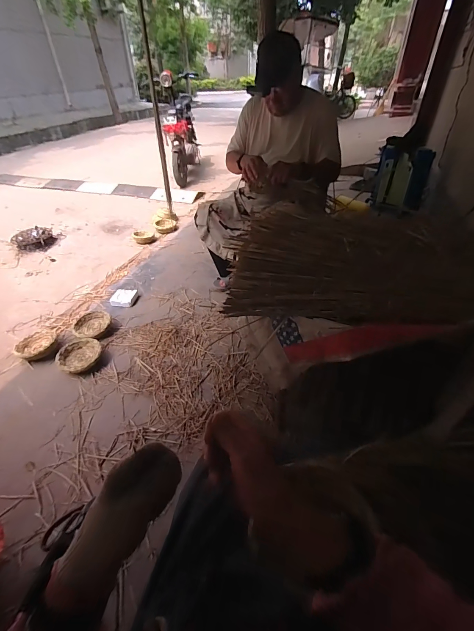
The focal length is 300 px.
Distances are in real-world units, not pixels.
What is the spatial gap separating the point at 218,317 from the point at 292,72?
1.113 metres

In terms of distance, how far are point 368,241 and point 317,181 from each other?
824 mm

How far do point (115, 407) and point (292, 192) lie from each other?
49.32 inches

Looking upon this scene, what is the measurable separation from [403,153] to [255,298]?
7.138 feet

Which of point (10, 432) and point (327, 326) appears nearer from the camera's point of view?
point (327, 326)

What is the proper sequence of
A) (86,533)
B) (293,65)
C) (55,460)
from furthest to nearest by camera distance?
(293,65) > (55,460) > (86,533)

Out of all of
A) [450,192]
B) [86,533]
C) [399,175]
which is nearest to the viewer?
[86,533]

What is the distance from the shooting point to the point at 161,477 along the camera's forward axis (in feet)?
1.041

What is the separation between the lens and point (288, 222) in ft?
2.892

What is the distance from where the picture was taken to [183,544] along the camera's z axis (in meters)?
0.443

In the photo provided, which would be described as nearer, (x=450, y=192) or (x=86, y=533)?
(x=86, y=533)

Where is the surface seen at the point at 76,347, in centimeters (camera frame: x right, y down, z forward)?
(-75.4, 15.1, 139.9)

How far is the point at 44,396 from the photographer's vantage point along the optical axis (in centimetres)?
125.2

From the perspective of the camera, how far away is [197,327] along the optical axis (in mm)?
1523

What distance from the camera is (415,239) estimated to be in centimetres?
75.4

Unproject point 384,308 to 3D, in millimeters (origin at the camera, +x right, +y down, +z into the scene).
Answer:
(326, -16, 676)

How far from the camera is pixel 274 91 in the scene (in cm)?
129.4

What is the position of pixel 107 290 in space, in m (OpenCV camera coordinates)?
(-0.812, -0.157, 1.872)

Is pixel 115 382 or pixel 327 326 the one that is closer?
pixel 327 326

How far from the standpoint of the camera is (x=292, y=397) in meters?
0.983

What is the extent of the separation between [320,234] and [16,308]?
179.3cm

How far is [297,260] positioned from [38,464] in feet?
3.553

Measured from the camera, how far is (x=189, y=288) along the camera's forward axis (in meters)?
1.833
